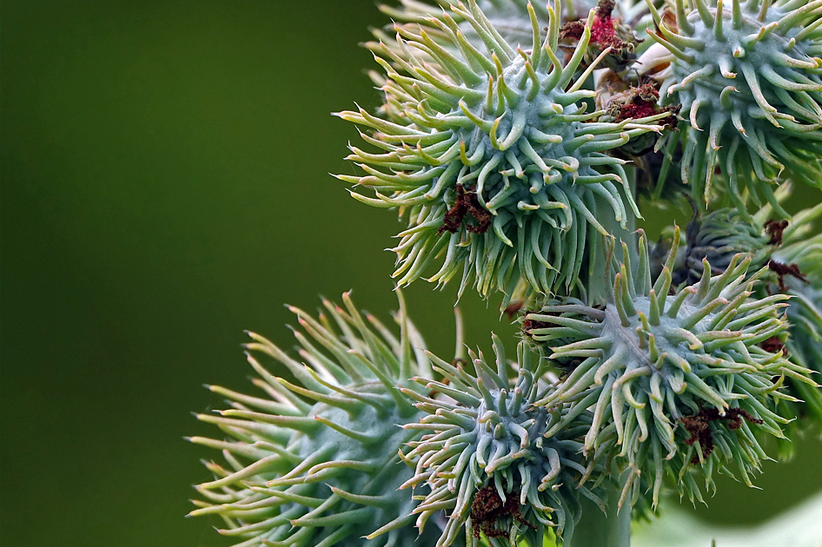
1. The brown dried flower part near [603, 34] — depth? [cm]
14.3
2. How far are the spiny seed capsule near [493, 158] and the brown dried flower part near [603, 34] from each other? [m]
0.018
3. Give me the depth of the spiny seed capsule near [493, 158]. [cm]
13.4
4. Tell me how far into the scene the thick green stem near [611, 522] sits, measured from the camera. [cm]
14.5
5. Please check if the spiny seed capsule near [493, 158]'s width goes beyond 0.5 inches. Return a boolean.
True
